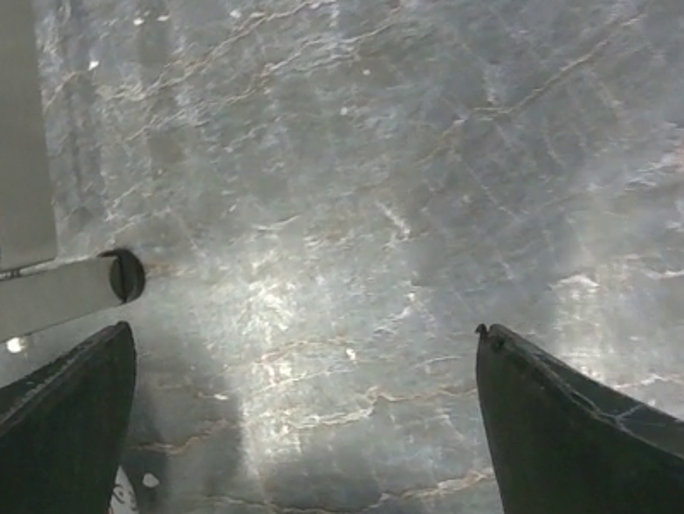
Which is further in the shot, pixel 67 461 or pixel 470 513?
pixel 470 513

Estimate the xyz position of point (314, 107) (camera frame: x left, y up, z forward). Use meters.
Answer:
(0.010, 0.055, 0.249)

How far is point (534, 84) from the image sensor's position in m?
0.230

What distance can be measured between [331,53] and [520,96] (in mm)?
68

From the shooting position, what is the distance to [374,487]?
10.42 inches

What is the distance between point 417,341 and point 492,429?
0.364 feet

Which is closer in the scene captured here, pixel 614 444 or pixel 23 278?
pixel 614 444

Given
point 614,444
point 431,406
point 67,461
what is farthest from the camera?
point 431,406

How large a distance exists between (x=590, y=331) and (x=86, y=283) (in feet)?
0.608

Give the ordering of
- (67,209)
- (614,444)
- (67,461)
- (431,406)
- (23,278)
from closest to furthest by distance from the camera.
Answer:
(614,444)
(67,461)
(23,278)
(431,406)
(67,209)

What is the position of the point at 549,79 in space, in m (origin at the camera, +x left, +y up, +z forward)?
(-0.070, 0.060, 0.229)

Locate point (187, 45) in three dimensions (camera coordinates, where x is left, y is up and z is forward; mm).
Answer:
(59, 81, 256)

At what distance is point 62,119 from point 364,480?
193 millimetres

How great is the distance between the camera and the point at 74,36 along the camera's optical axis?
0.874 ft

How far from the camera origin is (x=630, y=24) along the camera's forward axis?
0.221 metres

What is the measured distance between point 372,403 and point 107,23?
0.183 meters

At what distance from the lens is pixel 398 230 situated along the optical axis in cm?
24.8

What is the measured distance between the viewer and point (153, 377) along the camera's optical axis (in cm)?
28.1

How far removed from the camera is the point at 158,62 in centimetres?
26.0

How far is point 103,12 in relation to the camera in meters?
0.262

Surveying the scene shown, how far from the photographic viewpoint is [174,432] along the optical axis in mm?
282

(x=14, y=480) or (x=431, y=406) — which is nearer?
(x=14, y=480)

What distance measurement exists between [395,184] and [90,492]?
159 millimetres
